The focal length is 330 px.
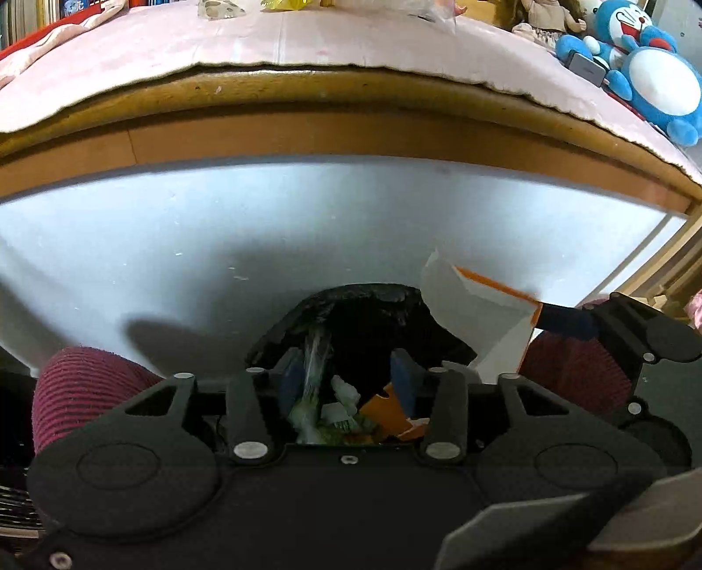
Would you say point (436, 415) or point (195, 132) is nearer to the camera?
point (436, 415)

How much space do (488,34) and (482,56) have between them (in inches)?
9.73

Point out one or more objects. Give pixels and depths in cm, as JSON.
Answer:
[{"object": "pale pink cloth", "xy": [306, 44], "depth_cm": 14.9}, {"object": "white panel", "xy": [263, 228], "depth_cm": 28.5}, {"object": "black bin", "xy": [373, 316], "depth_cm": 39.7}]

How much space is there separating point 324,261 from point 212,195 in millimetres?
135

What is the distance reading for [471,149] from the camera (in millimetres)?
213

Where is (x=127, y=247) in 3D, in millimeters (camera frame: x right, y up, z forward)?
(-218, 29, 267)

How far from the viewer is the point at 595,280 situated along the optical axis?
1.625ft

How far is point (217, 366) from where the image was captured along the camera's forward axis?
50.8 cm

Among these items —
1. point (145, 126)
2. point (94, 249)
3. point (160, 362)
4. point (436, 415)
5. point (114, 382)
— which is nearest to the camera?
point (436, 415)

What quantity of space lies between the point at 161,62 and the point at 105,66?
0.176ft

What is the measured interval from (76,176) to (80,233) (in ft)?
0.26

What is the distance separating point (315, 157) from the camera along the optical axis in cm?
23.2

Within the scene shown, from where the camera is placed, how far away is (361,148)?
207mm

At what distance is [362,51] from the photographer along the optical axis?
152mm

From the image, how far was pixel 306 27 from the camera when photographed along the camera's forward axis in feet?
0.59

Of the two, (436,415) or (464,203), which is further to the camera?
(464,203)

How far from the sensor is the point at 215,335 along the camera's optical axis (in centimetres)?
42.3

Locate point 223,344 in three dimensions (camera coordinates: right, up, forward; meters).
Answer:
(-0.182, -0.099, 0.447)
